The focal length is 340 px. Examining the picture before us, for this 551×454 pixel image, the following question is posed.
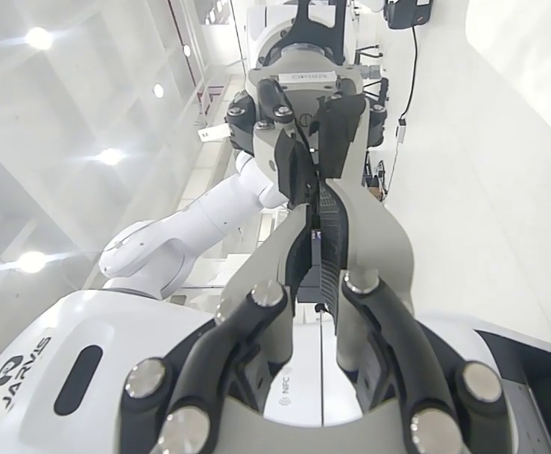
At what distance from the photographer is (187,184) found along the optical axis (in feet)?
23.141

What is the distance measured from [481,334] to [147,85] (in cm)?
680.1

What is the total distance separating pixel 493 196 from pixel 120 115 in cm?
566.8

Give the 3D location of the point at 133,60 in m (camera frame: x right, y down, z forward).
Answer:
(-2.394, -2.903, 5.847)

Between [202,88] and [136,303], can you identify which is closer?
[136,303]

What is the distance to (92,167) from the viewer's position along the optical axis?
534.9 centimetres

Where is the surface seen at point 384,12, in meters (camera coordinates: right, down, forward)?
(0.979, -1.922, 2.701)

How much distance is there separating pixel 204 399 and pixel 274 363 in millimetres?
25

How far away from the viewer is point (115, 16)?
5433 millimetres

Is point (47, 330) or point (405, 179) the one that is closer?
point (47, 330)

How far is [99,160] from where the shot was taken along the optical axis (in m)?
5.451

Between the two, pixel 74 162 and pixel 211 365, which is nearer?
pixel 211 365

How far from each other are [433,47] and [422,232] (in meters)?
1.616

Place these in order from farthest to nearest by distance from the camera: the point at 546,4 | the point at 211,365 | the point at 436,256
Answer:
the point at 436,256
the point at 546,4
the point at 211,365

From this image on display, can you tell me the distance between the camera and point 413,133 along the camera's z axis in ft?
10.332

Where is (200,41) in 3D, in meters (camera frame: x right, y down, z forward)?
(-1.595, -4.131, 7.246)

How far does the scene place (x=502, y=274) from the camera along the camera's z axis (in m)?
1.611

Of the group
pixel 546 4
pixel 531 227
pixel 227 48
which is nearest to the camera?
pixel 546 4

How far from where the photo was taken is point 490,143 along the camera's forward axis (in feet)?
5.460

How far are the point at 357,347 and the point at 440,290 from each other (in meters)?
2.777

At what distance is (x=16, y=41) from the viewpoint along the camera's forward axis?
14.068 feet

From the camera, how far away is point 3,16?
413.9 centimetres

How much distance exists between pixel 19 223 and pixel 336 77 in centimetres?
567.5
